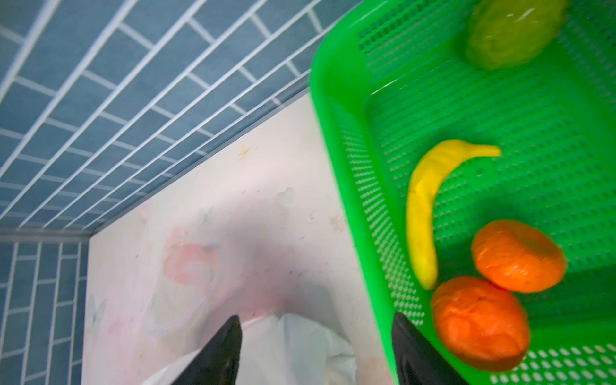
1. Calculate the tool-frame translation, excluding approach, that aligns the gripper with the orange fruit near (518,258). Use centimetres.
In the gripper frame, pointing the fingers straight at the orange fruit near (518,258) calls for a shift of 17 cm to the right and 3 cm down.
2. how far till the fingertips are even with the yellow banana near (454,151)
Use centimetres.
Looks like 16 cm.
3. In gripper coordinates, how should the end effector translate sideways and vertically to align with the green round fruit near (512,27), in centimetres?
It's 18 cm to the right and 13 cm up.
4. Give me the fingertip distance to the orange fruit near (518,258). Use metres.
About 0.18 m from the orange fruit near (518,258).
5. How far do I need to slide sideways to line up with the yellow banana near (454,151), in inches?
6 in to the right, roughly.
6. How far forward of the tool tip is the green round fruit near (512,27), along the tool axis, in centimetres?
Around 18 cm forward.
